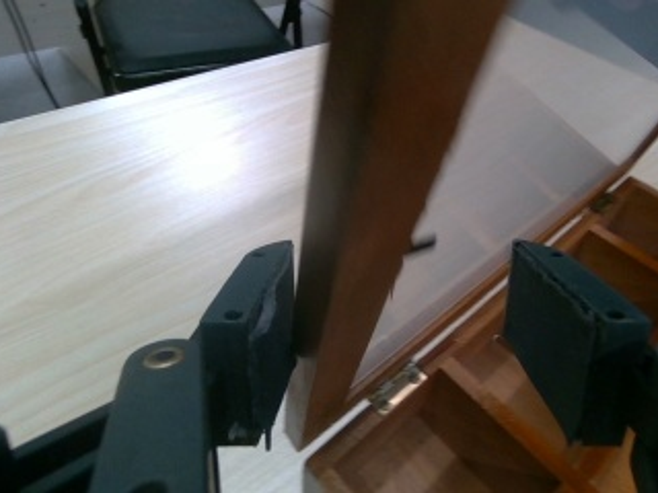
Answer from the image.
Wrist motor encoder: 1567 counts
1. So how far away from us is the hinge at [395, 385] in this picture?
16.4 centimeters
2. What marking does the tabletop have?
It has a faint, light wood-grain pattern.
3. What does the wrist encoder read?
The wrist motor encoder reads 1567 counts.
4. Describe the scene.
A dark two-fingered gripper is beside the raised lid of a brown wooden box with a clear panel. The box is divided into compartments and rests on a pale wood-grain surface. A dark-seated chair stands in the background.
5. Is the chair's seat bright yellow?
No, it's dark, close to black.
